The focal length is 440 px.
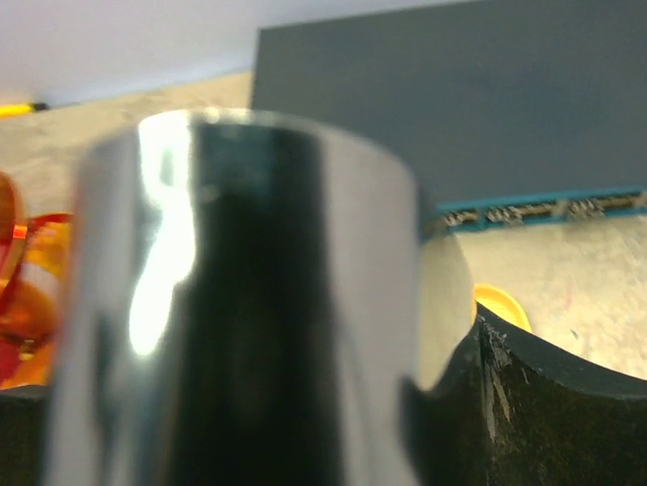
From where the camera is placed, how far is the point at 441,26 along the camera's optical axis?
477mm

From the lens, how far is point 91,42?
55.5cm

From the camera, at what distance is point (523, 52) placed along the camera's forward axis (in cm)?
43.5

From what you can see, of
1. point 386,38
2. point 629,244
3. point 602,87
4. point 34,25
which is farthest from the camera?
point 34,25

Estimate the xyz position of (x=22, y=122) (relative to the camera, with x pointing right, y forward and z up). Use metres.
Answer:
(-0.385, 0.586, 0.155)

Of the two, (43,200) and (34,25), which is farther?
(34,25)

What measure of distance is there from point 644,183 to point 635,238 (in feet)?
0.161

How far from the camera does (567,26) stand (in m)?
0.446

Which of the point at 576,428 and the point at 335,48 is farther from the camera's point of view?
the point at 335,48

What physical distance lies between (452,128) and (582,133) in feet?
0.367

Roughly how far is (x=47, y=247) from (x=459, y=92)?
0.399 meters

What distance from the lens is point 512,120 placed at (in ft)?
1.277

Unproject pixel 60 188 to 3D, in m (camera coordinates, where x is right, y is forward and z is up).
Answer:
(-0.292, 0.506, 0.060)

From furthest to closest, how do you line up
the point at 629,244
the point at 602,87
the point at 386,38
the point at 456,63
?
the point at 386,38
the point at 456,63
the point at 602,87
the point at 629,244

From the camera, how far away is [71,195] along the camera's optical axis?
495 mm

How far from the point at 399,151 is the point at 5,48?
1.657ft

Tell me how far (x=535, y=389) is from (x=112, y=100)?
24.59 inches

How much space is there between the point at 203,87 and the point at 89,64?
153 millimetres

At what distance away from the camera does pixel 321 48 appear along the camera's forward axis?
490 mm

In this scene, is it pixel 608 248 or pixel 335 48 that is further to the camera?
pixel 335 48

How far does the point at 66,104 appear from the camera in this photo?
615 millimetres

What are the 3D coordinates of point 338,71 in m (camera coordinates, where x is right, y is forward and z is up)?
(0.016, 0.465, 0.180)

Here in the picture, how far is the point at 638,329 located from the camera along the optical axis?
31.5cm
